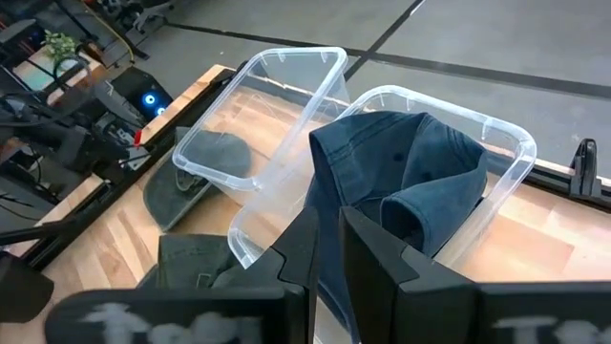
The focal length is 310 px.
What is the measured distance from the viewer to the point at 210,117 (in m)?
0.483

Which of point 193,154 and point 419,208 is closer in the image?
point 419,208

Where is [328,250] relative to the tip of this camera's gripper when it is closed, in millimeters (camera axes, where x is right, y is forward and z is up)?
(17, 227, -67)

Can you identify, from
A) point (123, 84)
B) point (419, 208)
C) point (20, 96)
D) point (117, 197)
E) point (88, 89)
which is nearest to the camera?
point (419, 208)

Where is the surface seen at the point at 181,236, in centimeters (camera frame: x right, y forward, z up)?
(-18.2, 46.4, -9.7)

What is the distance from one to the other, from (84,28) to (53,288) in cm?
437.3

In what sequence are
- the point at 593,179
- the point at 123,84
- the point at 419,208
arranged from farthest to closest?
the point at 123,84, the point at 593,179, the point at 419,208

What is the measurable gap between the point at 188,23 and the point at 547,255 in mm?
4538

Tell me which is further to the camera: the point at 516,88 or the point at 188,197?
the point at 516,88

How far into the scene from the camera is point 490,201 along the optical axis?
239 mm

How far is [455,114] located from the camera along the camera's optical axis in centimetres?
29.9

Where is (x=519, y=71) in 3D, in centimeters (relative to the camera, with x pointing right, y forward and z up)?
(111.1, 158.3, 51.4)

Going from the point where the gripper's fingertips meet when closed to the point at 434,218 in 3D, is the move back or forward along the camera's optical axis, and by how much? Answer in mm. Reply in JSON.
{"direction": "forward", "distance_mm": 96}

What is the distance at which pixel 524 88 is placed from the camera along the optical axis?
1.511 metres

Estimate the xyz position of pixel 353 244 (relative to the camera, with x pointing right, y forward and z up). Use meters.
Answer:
(0.015, 0.090, -0.021)

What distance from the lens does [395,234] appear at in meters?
0.267

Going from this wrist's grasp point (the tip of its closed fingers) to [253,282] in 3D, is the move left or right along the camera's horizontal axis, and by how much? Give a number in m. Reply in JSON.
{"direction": "left", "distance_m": 0.020}

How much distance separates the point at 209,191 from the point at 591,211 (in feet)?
1.821

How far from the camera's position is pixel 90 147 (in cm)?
54.0

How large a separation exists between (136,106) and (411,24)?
1.992m

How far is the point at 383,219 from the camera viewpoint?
265 mm

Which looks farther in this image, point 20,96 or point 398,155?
point 20,96

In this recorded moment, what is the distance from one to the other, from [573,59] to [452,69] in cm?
53.9

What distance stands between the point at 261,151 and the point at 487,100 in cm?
141.3

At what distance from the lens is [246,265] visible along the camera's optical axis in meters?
0.292

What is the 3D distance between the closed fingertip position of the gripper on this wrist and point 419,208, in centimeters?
12.1

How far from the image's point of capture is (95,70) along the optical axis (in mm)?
1449
